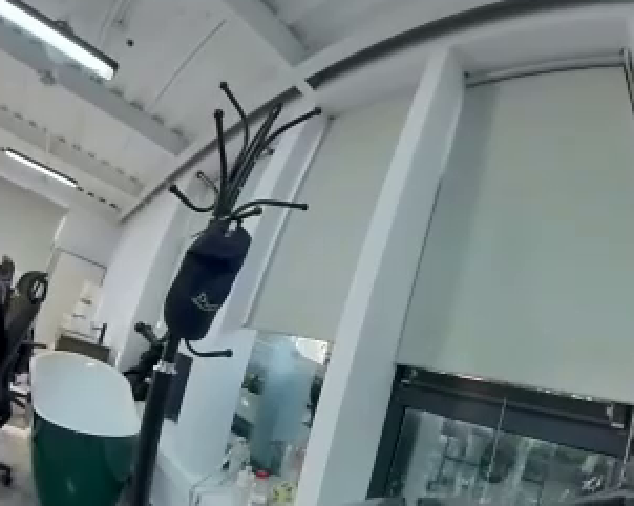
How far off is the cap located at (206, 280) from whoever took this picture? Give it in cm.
70.1

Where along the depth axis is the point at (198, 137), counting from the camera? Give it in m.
3.212

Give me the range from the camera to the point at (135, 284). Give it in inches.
122.5

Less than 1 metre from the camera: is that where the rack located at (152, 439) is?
yes

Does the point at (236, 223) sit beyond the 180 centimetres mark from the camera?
no

